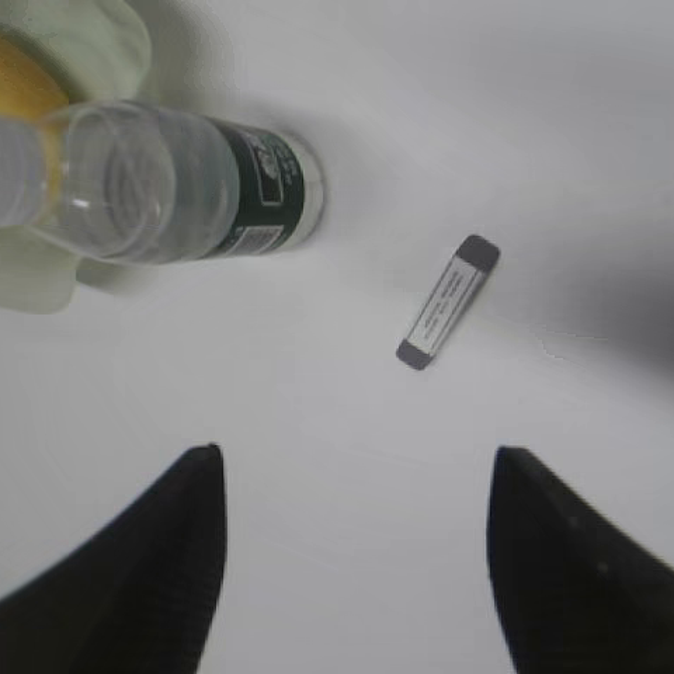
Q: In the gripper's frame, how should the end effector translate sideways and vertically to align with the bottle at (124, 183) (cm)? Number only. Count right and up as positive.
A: -7.1, 3.5
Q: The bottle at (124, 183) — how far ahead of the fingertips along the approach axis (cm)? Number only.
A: 12.0
